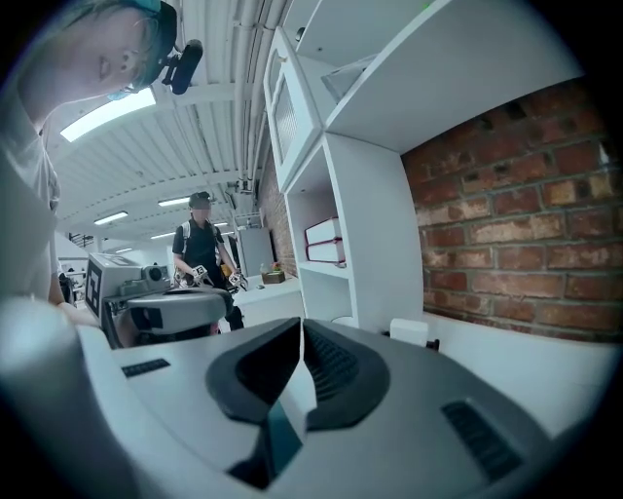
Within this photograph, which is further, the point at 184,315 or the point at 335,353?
the point at 184,315

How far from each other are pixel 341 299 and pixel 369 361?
50.1 cm

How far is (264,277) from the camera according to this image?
1515 millimetres

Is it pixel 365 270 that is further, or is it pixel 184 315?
pixel 365 270

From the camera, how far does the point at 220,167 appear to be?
8.294 feet

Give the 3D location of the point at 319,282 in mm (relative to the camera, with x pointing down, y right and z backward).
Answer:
(115, 60, -496)

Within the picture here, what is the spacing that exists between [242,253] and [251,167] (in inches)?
58.58

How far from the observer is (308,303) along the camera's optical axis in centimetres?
48.6

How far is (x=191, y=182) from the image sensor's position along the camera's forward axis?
2.464 metres

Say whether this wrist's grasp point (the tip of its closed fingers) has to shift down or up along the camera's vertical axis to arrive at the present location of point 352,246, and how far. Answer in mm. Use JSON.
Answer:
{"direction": "up", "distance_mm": 57}

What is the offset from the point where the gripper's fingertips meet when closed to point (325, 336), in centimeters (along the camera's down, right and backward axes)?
(0.1, 2.1, 2.4)

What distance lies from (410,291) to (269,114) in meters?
0.763

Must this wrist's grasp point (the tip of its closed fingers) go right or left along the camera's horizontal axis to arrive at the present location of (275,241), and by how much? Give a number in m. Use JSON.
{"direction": "left", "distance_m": 0.430}

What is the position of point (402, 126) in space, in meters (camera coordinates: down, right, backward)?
(-0.233, 0.191, -0.199)

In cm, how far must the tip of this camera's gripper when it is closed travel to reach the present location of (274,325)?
1.6

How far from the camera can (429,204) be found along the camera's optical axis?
12.65 inches

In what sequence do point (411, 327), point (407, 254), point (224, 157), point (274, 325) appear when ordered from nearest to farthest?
1. point (274, 325)
2. point (411, 327)
3. point (407, 254)
4. point (224, 157)

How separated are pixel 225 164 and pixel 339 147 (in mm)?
3148

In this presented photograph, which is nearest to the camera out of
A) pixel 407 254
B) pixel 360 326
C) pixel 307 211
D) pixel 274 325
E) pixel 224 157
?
pixel 274 325

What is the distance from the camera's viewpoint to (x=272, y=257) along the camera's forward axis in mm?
2514

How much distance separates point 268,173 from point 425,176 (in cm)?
229.0

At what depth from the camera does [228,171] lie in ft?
8.973

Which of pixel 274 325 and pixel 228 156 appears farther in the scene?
pixel 228 156

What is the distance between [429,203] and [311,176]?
335mm

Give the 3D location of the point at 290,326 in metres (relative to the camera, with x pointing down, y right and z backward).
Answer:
(0.055, -0.008, -0.097)

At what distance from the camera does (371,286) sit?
237 millimetres

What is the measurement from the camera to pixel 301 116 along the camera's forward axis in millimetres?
239
